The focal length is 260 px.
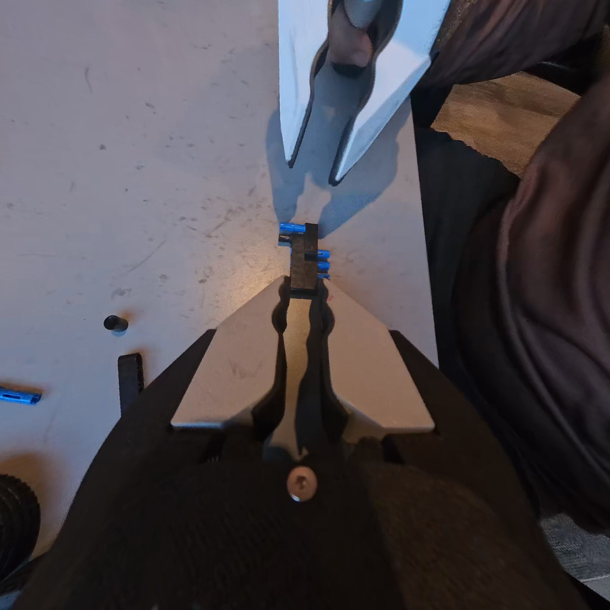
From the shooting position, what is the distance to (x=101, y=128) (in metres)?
0.16

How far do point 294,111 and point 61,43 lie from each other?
18.0 cm

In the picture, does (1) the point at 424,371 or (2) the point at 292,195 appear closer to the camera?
(1) the point at 424,371

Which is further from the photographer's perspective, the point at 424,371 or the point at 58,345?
the point at 58,345

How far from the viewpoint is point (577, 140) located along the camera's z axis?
0.20 meters

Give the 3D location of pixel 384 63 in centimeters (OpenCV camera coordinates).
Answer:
(3.5, -10.7, 11.3)

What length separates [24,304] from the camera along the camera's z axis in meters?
0.13

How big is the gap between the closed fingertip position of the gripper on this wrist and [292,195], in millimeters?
62

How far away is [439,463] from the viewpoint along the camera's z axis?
0.06 metres

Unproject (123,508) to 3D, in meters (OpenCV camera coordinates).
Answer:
(-0.035, 0.039, 0.049)

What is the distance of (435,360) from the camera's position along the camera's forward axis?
160 mm

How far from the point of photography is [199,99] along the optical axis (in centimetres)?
17.6

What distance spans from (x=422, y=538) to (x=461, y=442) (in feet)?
0.08

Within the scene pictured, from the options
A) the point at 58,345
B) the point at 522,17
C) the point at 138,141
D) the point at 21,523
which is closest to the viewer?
the point at 21,523

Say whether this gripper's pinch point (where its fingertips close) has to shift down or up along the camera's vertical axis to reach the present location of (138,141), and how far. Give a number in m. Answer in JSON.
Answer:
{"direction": "up", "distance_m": 0.087}

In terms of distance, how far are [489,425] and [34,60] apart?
45.7 cm

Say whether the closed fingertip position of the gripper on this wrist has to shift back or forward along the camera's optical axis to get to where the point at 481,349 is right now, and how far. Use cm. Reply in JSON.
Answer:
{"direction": "forward", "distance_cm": 8.2}

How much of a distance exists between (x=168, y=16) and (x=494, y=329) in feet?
1.16

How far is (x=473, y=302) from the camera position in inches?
9.42

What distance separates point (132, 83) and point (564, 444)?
41.0 cm

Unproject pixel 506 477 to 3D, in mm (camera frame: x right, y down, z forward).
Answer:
(43, 37, 54)

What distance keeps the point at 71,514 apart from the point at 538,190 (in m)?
0.33

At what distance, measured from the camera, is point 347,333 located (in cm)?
9.3

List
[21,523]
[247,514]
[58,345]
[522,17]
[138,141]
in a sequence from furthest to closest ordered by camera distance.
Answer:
1. [522,17]
2. [138,141]
3. [58,345]
4. [21,523]
5. [247,514]

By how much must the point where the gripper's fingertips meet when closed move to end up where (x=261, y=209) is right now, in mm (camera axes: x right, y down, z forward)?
(-28, -46, 12)

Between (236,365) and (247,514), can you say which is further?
(236,365)

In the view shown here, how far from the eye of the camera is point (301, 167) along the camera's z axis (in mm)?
178
